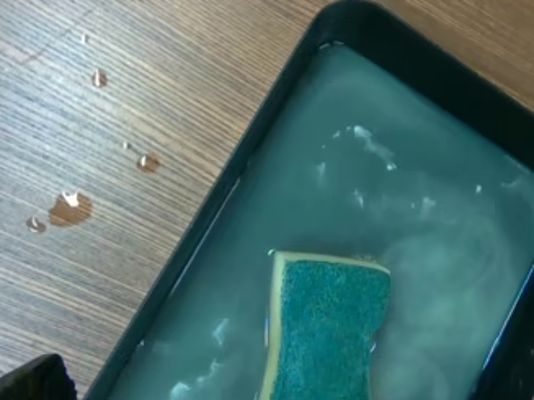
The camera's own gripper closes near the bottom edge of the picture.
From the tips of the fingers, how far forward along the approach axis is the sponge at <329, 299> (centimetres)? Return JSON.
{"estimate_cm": 13.1}

